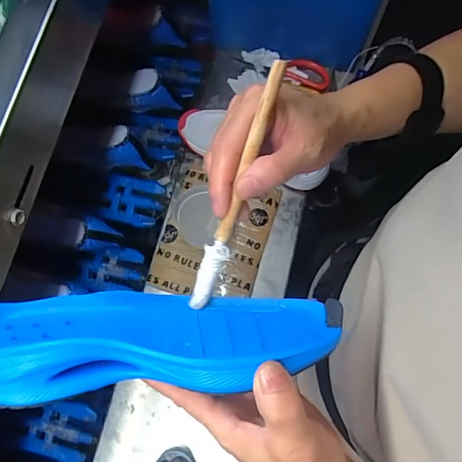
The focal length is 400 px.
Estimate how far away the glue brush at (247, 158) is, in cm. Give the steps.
Edge pixels: (274, 62), (199, 308)
Real size across the view ~ 18.0 cm
Size in pixels = sqrt((274 - 199)**2 + (308 - 62)**2) = 257 px
Distance = focal length * real size / size in pixels = 400 * 18.0 / 257 = 28.0 cm
